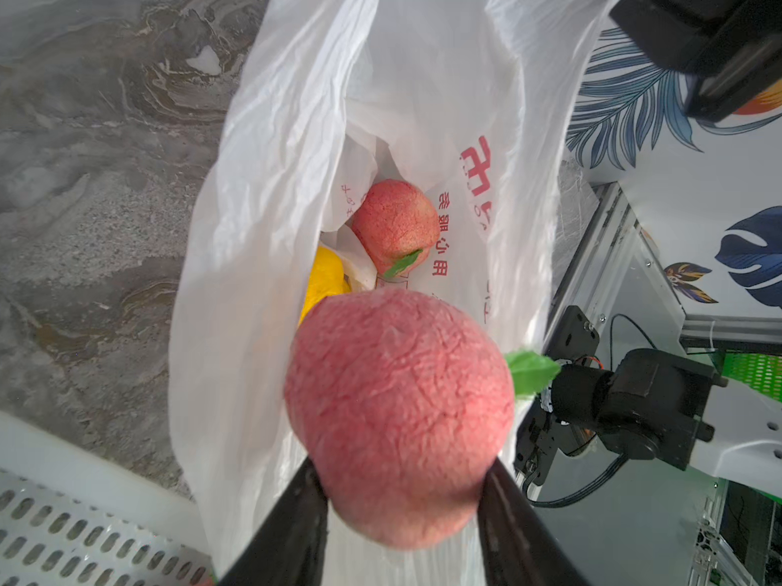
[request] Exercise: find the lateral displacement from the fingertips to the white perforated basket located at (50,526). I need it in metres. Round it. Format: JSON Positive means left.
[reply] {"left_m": 0.20}
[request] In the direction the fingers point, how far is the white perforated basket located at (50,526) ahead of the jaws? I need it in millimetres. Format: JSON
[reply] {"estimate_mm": 50}
